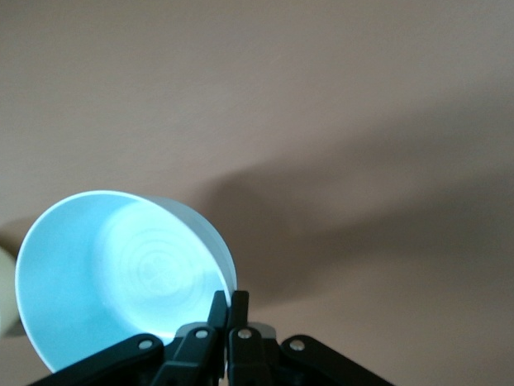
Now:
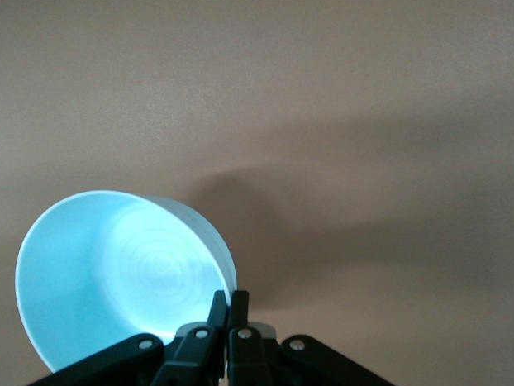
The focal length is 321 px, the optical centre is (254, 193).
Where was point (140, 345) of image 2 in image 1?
on the gripper
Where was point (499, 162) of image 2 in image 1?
out of view
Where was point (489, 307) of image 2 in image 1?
out of view
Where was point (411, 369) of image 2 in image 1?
out of view
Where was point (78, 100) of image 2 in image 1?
[186, 36]
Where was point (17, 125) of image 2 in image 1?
[127, 75]
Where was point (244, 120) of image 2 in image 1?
[362, 21]
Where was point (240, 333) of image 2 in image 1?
on the gripper
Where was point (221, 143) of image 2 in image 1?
[340, 50]
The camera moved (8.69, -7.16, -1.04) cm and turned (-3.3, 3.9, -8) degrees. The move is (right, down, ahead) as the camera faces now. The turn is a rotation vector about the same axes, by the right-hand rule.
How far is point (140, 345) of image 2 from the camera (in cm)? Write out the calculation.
Match in image 1: it moves with the camera, so can't triangulate
Depth ≈ 10.7 cm
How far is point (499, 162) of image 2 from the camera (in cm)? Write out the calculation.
Match in image 1: out of view, so can't triangulate
Depth ≈ 21.8 cm
